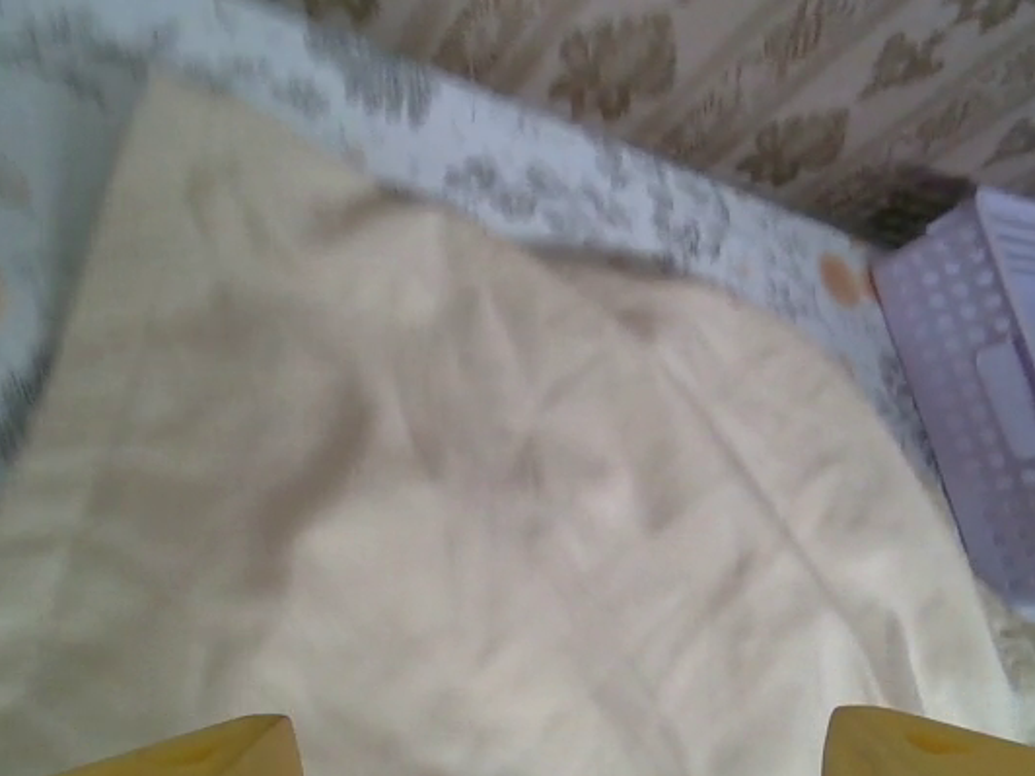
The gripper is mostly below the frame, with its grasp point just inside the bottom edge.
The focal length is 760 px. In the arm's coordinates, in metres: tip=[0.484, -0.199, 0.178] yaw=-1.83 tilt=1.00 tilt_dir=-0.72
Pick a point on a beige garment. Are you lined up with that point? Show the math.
Beige garment: at (561, 543)
Spot straight below the gripper: (245, 773)
Offset right in the image ≈ 0.078 m
Offset up in the image ≈ 0.068 m
Image right, in the arm's axes = (cos(yaw), sin(yaw)) = (cos(-1.83), sin(-1.83)) = (-0.256, -0.967)
Image up, in the arm's axes = (-sin(yaw), cos(yaw)) = (0.967, -0.256)
Move = offset right × image right + offset up × image up = 0.078 × (-0.256, -0.967) + 0.068 × (0.967, -0.256) = (0.046, -0.093) m
Goal = tip + move = (0.484, -0.199) + (0.046, -0.093) = (0.530, -0.292) m
Length of the move = √(0.046² + (-0.093)²) = 0.104 m
Lined up (within 0.02 m)? 0.104 ≥ 0.02, so no
